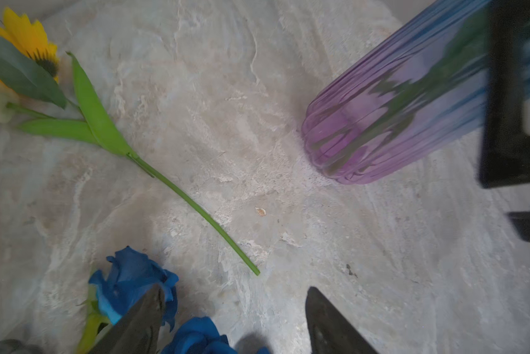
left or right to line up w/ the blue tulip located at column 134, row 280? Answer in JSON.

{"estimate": "left"}

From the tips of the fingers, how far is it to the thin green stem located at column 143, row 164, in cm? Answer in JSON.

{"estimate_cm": 16.2}

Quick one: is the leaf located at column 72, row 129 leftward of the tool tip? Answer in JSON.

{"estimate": true}

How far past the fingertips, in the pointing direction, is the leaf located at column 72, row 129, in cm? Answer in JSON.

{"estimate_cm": 13.9}

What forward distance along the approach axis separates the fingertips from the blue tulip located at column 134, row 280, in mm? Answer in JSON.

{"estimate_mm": 43}

